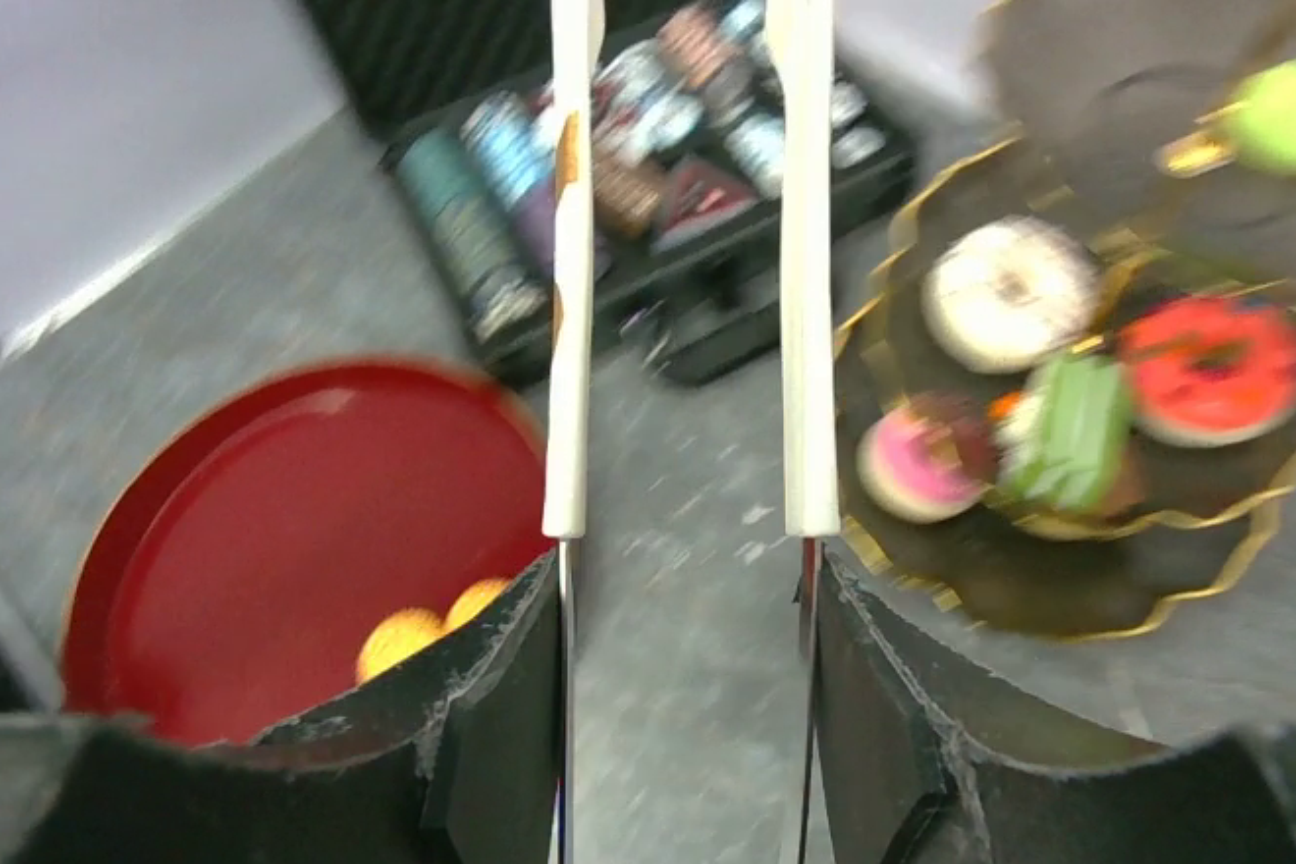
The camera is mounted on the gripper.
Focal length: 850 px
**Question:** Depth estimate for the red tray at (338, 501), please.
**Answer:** 0.53 m.

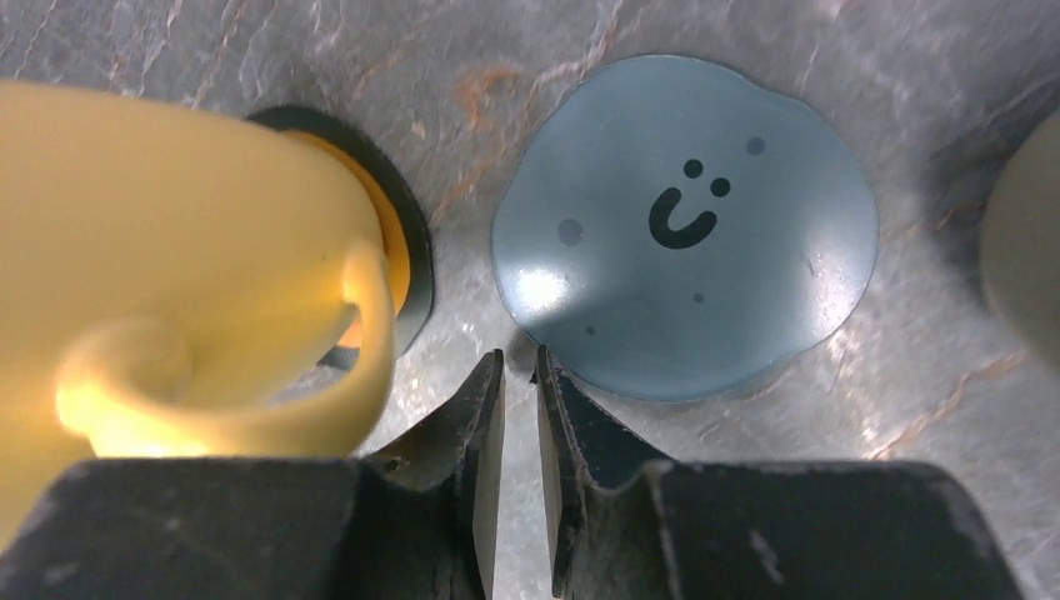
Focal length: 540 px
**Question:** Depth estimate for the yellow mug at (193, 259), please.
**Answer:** 0.10 m.

